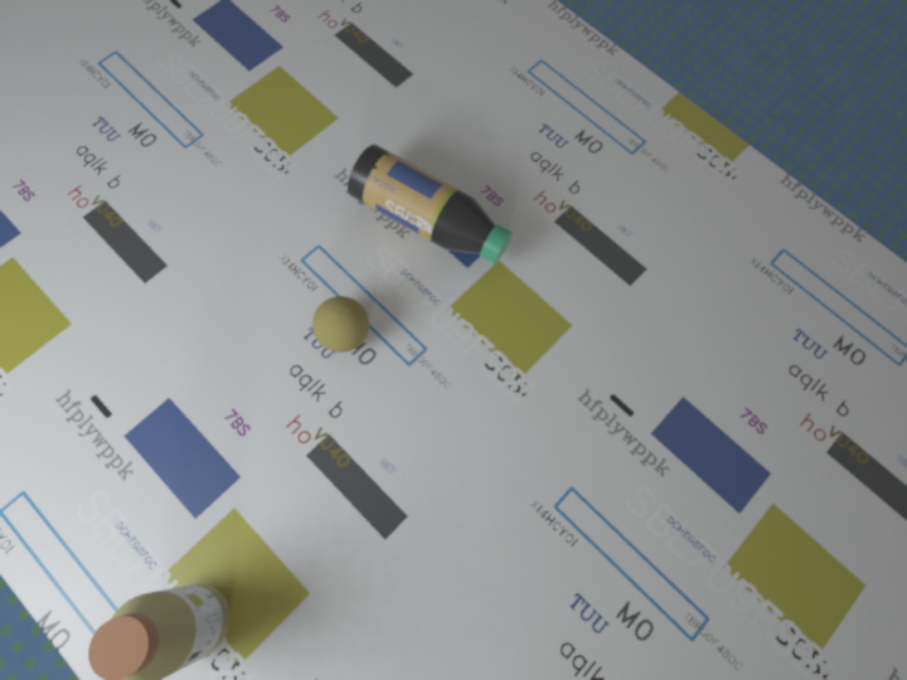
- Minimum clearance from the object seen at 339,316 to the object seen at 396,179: 7.6 cm
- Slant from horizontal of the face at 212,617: 90 deg
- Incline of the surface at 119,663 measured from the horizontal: 0 deg
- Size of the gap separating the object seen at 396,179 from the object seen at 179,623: 29.8 cm
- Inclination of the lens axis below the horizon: 71 deg
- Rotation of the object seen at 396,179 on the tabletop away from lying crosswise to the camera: 31 deg
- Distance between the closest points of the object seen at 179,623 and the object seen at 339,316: 18.2 cm
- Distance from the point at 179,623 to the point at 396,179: 33.2 cm
